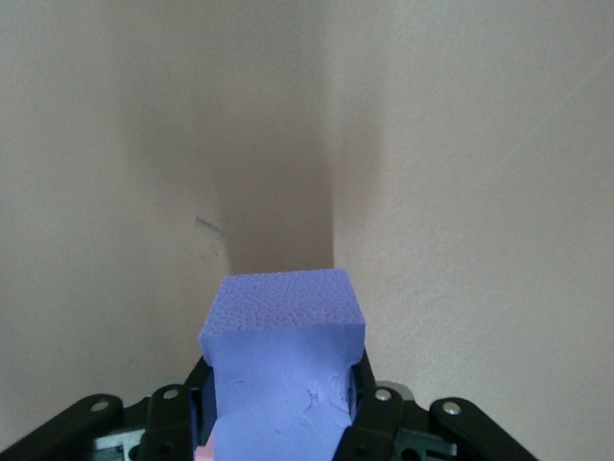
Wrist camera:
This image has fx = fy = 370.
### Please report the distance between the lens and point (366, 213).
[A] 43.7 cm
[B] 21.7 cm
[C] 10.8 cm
B

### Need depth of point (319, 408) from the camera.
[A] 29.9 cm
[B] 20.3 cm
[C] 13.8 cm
C

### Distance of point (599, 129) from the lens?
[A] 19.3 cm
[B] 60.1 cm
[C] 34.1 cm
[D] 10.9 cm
A

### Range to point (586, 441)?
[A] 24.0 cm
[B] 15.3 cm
A

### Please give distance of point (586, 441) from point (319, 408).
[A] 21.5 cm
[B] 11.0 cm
A

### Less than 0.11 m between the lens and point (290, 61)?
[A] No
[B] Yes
A

